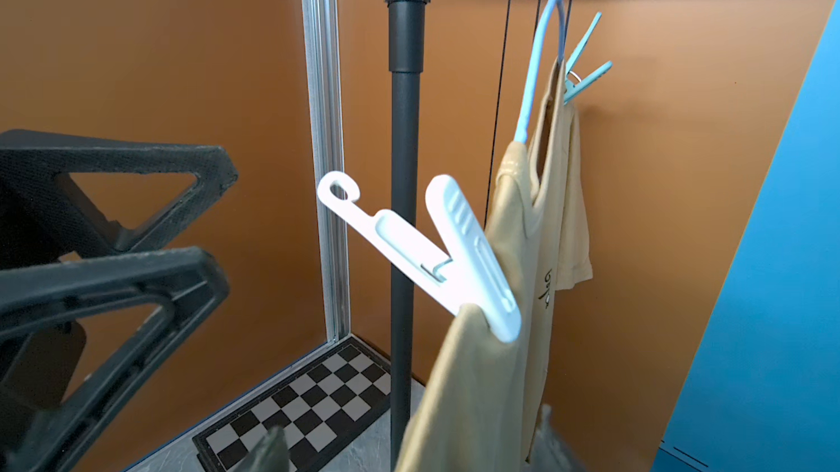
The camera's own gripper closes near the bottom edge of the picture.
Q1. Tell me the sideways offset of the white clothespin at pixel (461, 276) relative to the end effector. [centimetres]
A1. 1.5 cm to the right

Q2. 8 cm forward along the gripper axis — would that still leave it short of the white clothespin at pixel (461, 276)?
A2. No

